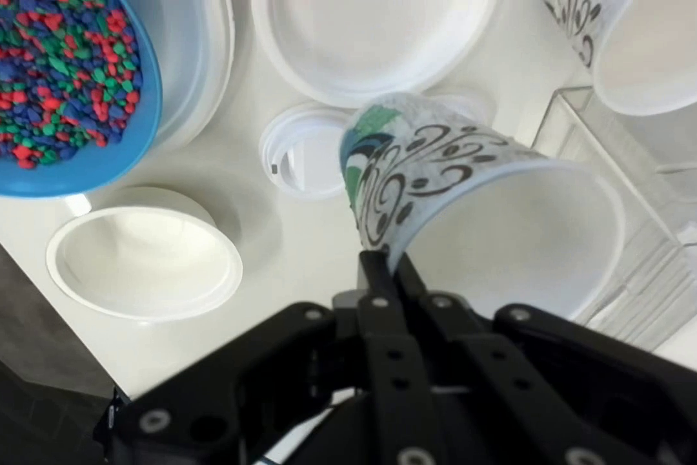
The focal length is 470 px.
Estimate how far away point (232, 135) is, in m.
0.369
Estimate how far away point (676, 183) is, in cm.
29.9
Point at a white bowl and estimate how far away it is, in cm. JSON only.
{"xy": [141, 257], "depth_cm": 45.8}
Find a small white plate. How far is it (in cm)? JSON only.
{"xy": [359, 49], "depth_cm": 32.2}
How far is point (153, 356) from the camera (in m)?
0.624
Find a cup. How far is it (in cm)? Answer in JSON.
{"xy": [503, 217], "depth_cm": 20.2}
